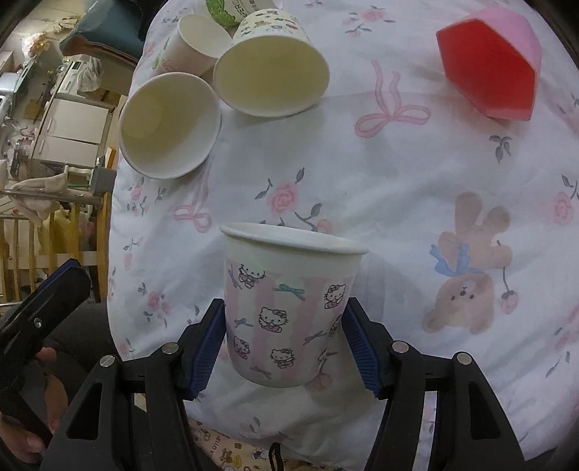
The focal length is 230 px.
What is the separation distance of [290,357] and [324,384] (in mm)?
54

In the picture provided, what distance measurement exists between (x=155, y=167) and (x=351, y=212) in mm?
150

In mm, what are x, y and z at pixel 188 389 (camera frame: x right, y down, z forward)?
(-33, 50, 58)

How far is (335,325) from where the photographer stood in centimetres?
9.8

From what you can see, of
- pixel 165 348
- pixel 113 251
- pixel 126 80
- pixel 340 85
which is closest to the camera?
pixel 165 348

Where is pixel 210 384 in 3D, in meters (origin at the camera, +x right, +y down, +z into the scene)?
(-0.065, 0.122, 0.154)

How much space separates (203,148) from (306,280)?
0.509ft

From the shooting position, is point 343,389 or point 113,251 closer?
point 343,389

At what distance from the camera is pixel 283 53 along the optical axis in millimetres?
97

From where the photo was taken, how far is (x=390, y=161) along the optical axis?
4.64 inches

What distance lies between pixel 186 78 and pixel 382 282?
7.46 inches

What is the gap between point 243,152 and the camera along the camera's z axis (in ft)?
0.539

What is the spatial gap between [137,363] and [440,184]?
166 mm

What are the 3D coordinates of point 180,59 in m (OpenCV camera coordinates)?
(-0.097, -0.163, 0.147)

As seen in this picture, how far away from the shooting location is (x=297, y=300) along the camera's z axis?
0.270 ft

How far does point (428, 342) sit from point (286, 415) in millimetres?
102

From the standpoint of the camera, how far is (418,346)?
0.099 m

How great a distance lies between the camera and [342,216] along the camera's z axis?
0.427ft

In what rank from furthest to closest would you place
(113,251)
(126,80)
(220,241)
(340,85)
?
(126,80) > (113,251) > (220,241) > (340,85)

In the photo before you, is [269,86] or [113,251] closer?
[269,86]

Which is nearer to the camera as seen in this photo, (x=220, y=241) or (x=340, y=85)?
(x=340, y=85)

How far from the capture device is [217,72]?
106mm

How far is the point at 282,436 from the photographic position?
117 mm
